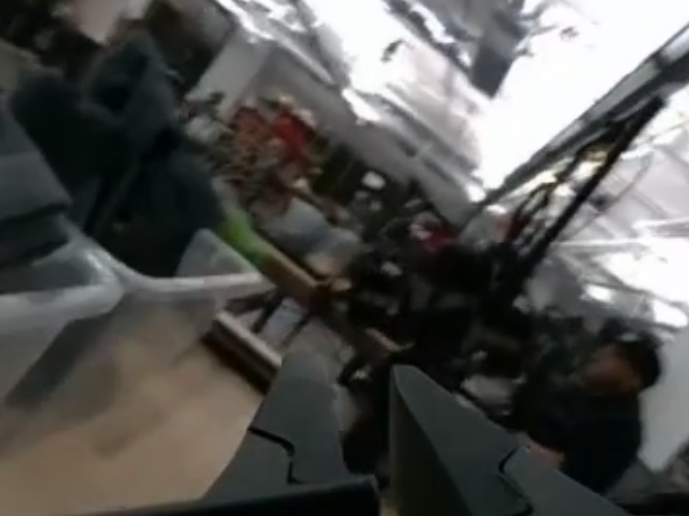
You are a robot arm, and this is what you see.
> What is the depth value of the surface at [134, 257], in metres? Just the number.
0.502
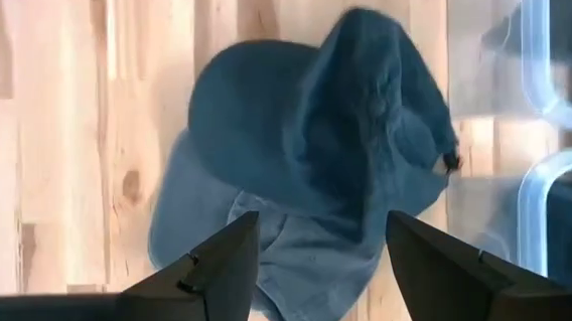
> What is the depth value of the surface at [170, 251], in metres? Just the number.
0.327
